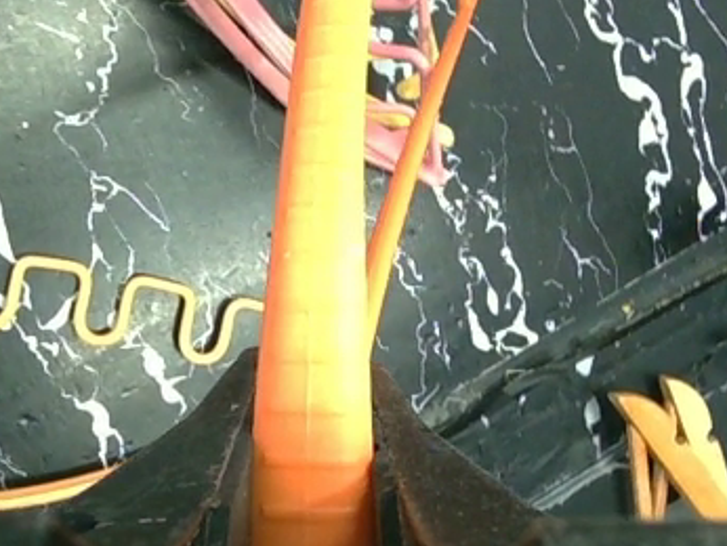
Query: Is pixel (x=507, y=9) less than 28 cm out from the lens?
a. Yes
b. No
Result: b.
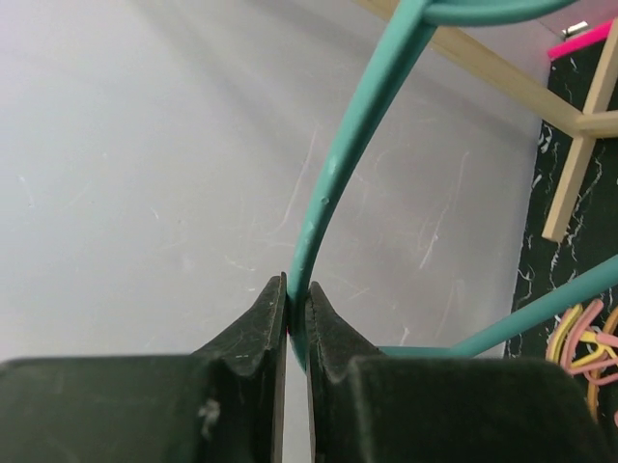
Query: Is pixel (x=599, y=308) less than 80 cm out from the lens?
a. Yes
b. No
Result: a.
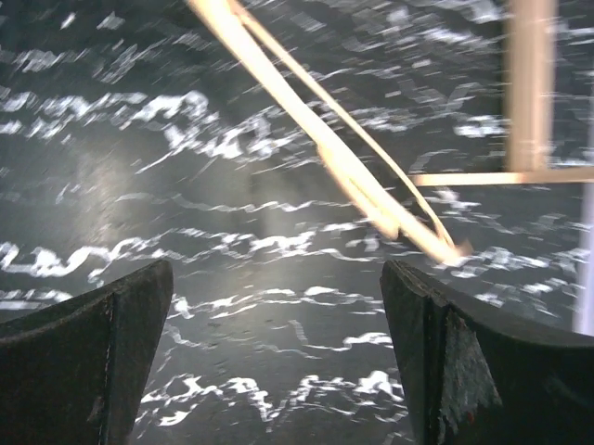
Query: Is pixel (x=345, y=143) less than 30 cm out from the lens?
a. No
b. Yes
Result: a.
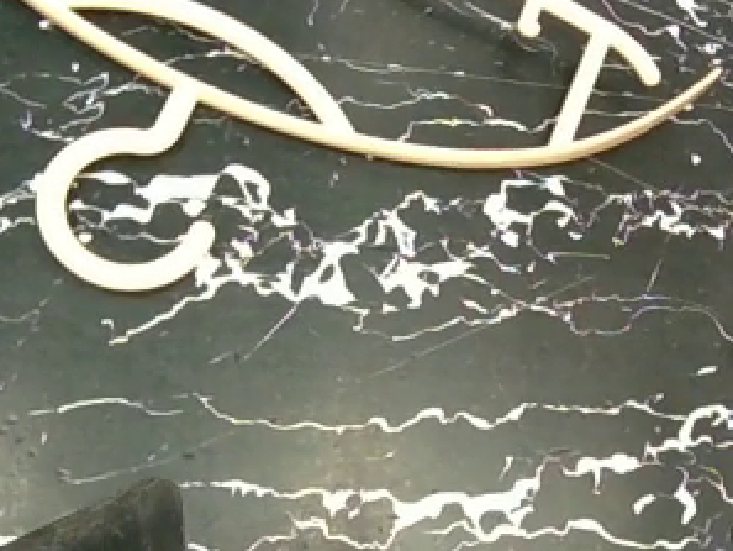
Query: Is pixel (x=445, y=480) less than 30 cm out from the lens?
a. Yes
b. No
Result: b.
